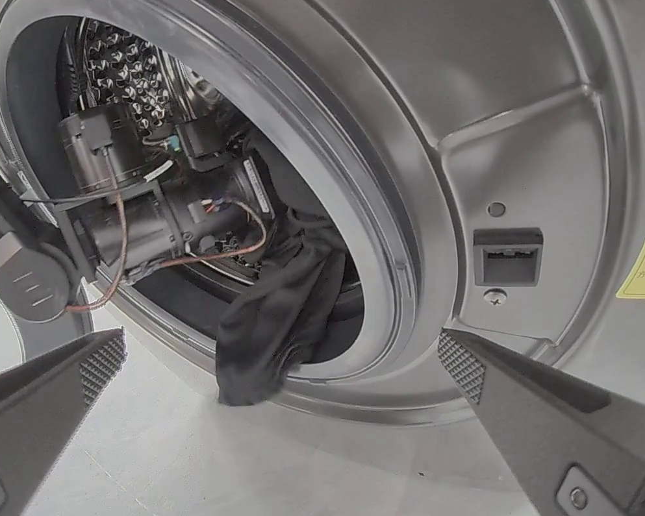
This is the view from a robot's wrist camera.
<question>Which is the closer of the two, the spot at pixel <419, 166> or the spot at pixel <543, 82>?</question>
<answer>The spot at pixel <543, 82> sits closer.</answer>
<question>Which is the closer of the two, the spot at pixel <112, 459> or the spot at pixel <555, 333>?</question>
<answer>The spot at pixel <555, 333> sits closer.</answer>
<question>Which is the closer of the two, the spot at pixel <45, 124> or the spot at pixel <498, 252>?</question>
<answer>The spot at pixel <498, 252> sits closer.</answer>
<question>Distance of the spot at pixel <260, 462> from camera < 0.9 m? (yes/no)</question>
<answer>yes</answer>
